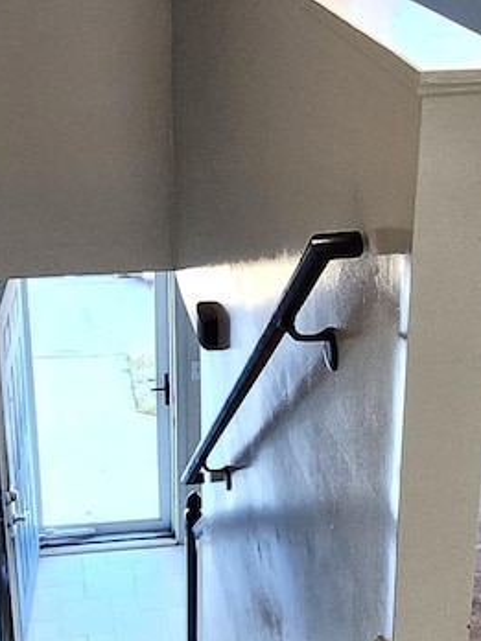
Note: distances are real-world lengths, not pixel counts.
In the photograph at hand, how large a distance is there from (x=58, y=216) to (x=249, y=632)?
186 cm

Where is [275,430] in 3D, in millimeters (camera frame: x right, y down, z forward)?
(86, 269, 2937)

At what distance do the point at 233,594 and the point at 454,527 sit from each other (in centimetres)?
214

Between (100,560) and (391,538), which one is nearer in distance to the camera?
(391,538)

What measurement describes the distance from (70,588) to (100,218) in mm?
3369

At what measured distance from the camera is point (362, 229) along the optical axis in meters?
1.92

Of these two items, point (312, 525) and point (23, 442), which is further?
point (23, 442)

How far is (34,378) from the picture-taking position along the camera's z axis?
8156 millimetres

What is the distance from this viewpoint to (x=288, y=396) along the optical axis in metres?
2.73

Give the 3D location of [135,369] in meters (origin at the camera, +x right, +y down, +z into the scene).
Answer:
(-0.76, 0.35, 8.52)

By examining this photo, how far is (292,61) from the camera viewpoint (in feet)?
7.75

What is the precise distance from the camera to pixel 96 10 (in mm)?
4302

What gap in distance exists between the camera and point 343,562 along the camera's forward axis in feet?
7.39

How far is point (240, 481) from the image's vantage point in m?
3.52

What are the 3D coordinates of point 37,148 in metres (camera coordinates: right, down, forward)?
(-0.78, -0.66, 4.46)

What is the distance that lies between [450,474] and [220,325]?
73.6 inches

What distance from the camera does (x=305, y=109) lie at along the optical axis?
2.28 meters

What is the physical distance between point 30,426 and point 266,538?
4343 millimetres

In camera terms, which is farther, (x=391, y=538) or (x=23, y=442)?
(x=23, y=442)

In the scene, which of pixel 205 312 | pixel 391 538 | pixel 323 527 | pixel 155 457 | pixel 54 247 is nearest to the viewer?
pixel 391 538

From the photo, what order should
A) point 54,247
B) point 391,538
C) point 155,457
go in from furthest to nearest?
1. point 155,457
2. point 54,247
3. point 391,538

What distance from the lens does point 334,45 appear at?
2.02 m

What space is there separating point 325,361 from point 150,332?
646 centimetres
